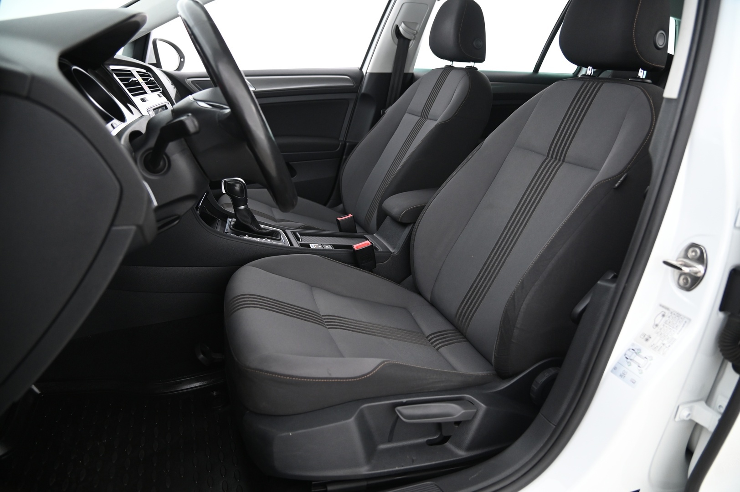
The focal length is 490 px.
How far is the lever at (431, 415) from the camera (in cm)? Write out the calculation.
Opposite edges: (398, 417), (477, 410)
Real span: about 14.2 cm
Apparent span = sqrt((477 - 398)^2 + (417 - 410)^2) = 79 px
Distance from the camera = focal length * real span / apparent span = 490 * 14.2 / 79 = 88.1 cm
